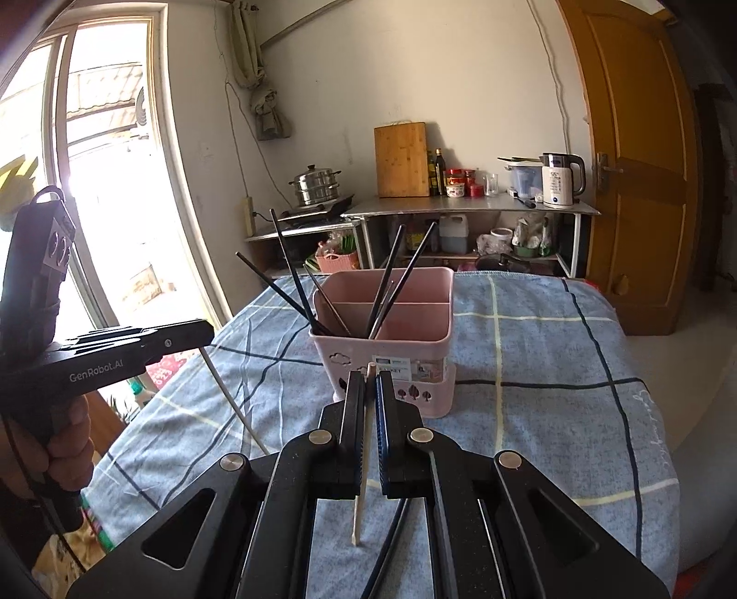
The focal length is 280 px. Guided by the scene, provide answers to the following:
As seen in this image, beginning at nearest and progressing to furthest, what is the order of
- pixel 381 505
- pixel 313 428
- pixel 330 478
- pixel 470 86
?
pixel 330 478 < pixel 381 505 < pixel 313 428 < pixel 470 86

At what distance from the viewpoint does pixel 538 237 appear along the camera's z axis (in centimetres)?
130.1

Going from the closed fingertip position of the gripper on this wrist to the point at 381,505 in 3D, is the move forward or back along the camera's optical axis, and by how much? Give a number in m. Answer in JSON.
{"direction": "forward", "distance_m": 0.089}

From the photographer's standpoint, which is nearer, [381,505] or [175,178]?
[381,505]

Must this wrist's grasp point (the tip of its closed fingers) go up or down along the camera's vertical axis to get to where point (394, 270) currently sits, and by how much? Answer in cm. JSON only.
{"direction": "up", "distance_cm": 8.2}

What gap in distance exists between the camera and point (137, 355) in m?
0.113

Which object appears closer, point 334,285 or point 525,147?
point 334,285

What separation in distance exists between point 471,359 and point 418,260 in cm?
134.4

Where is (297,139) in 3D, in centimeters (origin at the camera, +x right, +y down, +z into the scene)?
(-45.8, -113.1, 160.5)

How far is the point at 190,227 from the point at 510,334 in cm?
153.3

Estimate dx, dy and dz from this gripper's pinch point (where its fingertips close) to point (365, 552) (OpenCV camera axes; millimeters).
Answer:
(-3, 174, 49)

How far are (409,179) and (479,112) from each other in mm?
586

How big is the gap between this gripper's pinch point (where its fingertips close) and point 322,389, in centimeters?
26.2

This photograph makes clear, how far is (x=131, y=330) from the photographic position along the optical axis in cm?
15.1

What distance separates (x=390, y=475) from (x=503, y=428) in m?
0.253

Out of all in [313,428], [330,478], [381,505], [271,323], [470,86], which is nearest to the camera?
[330,478]

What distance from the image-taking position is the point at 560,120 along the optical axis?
1.015 meters

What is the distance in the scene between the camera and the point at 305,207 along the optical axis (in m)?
1.433

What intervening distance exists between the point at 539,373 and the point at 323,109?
72.06 inches

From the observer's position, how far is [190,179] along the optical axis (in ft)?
3.781

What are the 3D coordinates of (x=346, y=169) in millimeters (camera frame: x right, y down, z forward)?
(-129, -881, 1637)

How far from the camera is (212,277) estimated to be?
55.99 inches

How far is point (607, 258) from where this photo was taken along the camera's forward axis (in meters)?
1.010

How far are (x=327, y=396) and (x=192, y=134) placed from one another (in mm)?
1532

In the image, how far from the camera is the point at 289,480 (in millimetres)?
60

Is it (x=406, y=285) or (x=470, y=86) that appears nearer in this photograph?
(x=406, y=285)

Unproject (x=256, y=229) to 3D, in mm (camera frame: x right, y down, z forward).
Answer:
(-665, -481, 1575)
